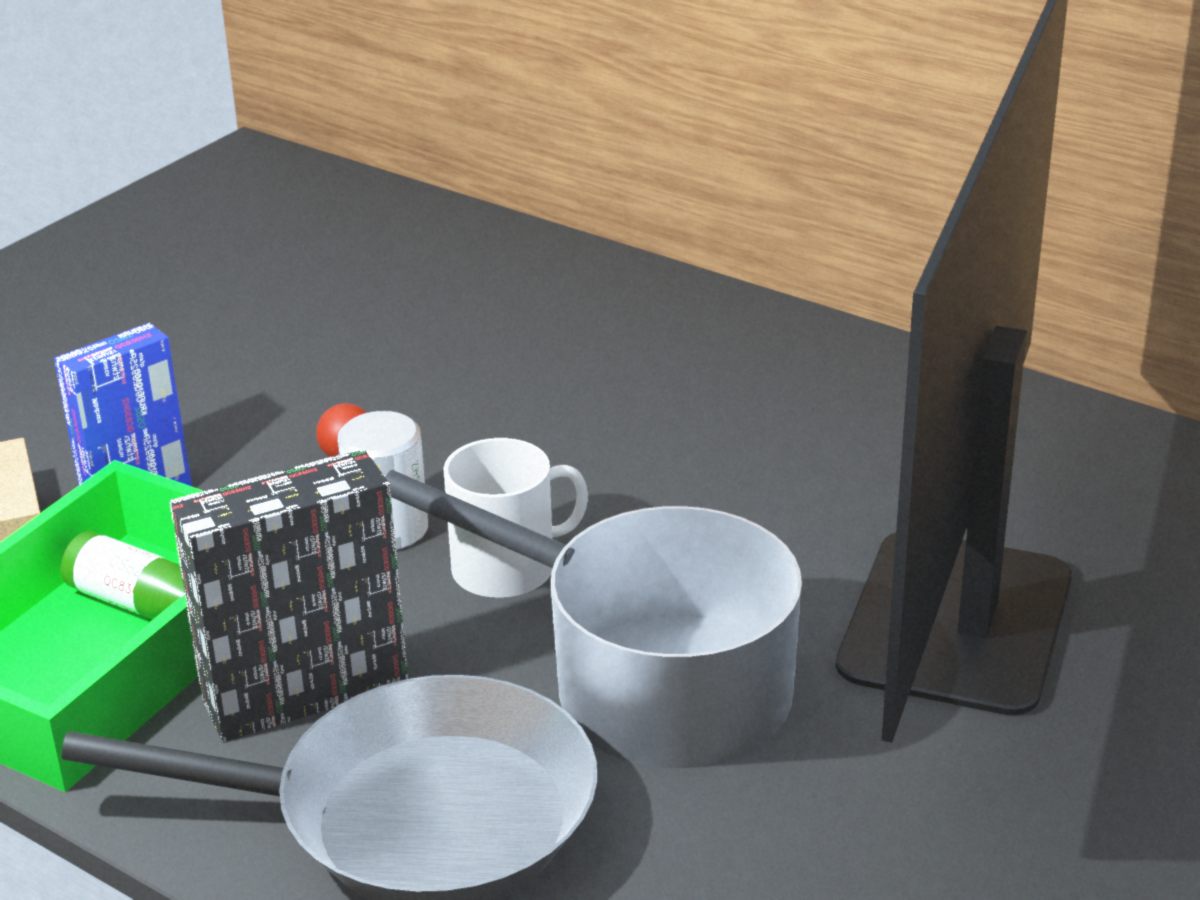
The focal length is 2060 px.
- Tell me how far into the scene the monitor near (970, 439) sits, measured from the camera. Answer in m. Roughly is fine.
- 1.6 metres
- Tell me how far into the scene the box near (291, 591) sits, measured from the camera. Answer in m. Roughly is fine.
- 1.6 metres
- Tell me how far into the scene the mug near (522, 508) sits, measured from the camera. Answer in m. Roughly is fine.
- 1.8 metres
- Tell me how far into the scene the point at (1123, 120) sits, measured from the camera. Answer in m. Roughly is fine.
- 1.9 metres
- Tell me how far into the scene the point at (323, 666) sits, measured from the camera. Answer in m. Roughly is fine.
- 1.7 metres
- Tell me how far into the scene the point at (943, 562) sits, measured from the camera. Answer in m. Roughly is fine.
- 1.6 metres
